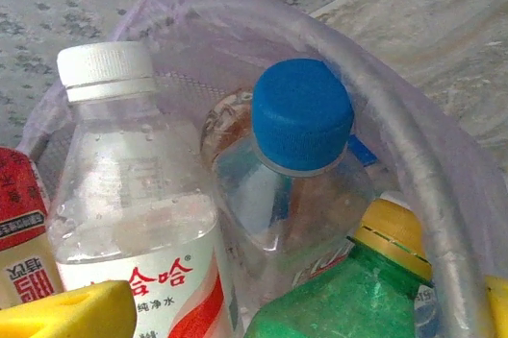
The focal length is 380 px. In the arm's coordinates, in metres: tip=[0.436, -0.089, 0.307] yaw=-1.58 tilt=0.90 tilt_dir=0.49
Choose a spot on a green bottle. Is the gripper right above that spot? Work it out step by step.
Green bottle: pixel (349, 326)
Where the gripper would land: (330, 292)
Gap right in the picture ~ 0.005 m
Gap up in the picture ~ -0.009 m
Picture right, in the arm's axes = (cos(yaw), sin(yaw)) = (cos(-1.58), sin(-1.58)) = (-0.009, -1.000)
Picture up, in the arm's axes = (-sin(yaw), cos(yaw)) = (1.000, -0.009)
Move = gap right * picture right + gap up * picture up = 0.005 * (-0.009, -1.000) + (-0.009) * (1.000, -0.009) = (-0.009, -0.005) m
New position = tip + move = (0.436, -0.089) + (-0.009, -0.005) = (0.427, -0.094) m
Distance to move = sqrt((-0.009)**2 + (-0.005)**2) = 0.010 m
Lined up (within 0.02 m)? 0.010 < 0.02, so yes
